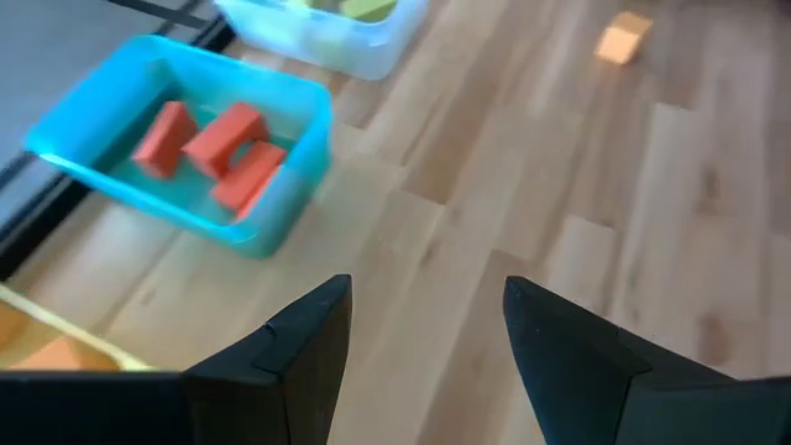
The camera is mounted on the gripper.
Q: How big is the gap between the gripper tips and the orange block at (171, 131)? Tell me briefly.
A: About 30.5 centimeters straight-line.
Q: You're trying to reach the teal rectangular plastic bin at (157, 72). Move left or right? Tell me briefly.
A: That's left.
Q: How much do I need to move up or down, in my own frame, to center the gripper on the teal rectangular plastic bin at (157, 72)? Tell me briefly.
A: I'd say 6.3 centimeters up.
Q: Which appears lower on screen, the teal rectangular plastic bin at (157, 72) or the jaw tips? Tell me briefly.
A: The jaw tips are lower in the shot.
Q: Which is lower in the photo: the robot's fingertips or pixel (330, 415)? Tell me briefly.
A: Pixel (330, 415) is lower in the photo.
